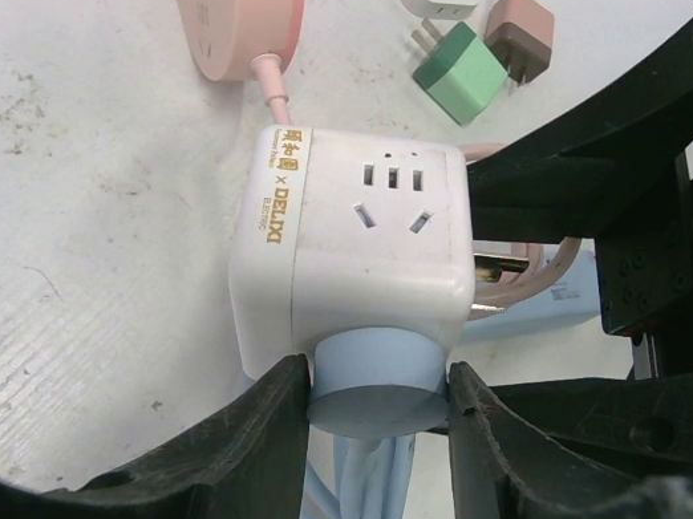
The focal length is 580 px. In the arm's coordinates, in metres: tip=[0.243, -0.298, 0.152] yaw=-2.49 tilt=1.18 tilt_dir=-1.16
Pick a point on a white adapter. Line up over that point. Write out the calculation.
White adapter: pixel (353, 284)
Where the gripper would land: (379, 370)
Error right in the image ≈ -0.016 m
Error up in the image ≈ 0.017 m
Image right, in the arm's axes = (cos(yaw), sin(yaw)) = (cos(-2.49), sin(-2.49)) = (-0.795, -0.606)
Image up, in the arm's axes = (-sin(yaw), cos(yaw)) = (0.606, -0.795)
Move = error right × image right + error up × image up = -0.016 × (-0.795, -0.606) + 0.017 × (0.606, -0.795) = (0.023, -0.004) m
Goal = tip + move = (0.243, -0.298) + (0.023, -0.004) = (0.266, -0.302) m
Length of the move = √(0.023² + (-0.004)²) = 0.023 m
Lined up before the move (within 0.02 m)? 0.023 ≥ 0.02, so no
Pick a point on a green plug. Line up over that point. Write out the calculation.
Green plug: pixel (462, 73)
Where the gripper would land: (379, 370)
Error right in the image ≈ 0.110 m
Error up in the image ≈ 0.193 m
Image right, in the arm's axes = (cos(yaw), sin(yaw)) = (cos(-2.49), sin(-2.49)) = (-0.795, -0.606)
Image up, in the arm's axes = (-sin(yaw), cos(yaw)) = (0.606, -0.795)
Move = error right × image right + error up × image up = 0.110 × (-0.795, -0.606) + 0.193 × (0.606, -0.795) = (0.030, -0.220) m
Goal = tip + move = (0.243, -0.298) + (0.030, -0.220) = (0.273, -0.518) m
Length of the move = √(0.030² + (-0.220)²) = 0.222 m
Lined up before the move (within 0.02 m)? 0.222 ≥ 0.02, so no
